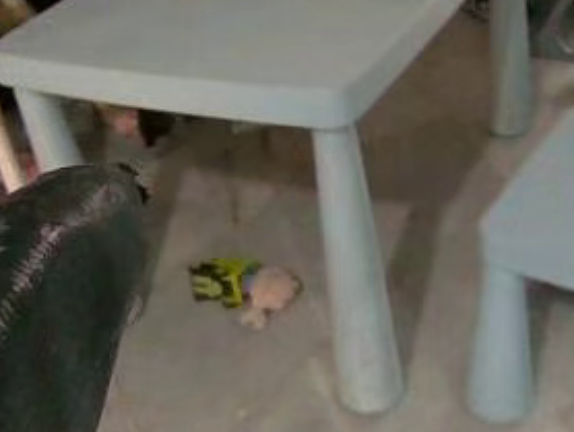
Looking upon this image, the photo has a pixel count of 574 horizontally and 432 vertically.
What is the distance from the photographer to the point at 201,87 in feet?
2.790

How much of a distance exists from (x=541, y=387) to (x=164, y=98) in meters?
0.550

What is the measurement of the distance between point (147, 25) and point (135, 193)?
930 millimetres

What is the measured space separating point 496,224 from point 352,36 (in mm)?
250

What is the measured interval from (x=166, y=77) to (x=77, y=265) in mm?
807

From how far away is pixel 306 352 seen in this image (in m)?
1.113

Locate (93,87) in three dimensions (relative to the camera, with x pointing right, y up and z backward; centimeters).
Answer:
(-20.7, 13.9, -91.8)

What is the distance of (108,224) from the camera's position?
88 millimetres

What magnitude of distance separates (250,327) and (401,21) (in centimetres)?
49.0

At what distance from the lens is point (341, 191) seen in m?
0.854

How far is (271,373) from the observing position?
3.597 ft

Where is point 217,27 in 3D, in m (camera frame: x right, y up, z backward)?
(-0.078, 0.215, -0.954)

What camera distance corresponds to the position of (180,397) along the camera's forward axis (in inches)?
43.15

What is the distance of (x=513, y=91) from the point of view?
4.519ft

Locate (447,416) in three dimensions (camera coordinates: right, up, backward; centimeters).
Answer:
(18.8, -23.4, -98.2)

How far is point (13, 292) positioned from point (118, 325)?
0.026 m

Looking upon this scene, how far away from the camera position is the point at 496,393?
0.942m

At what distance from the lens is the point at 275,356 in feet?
3.668
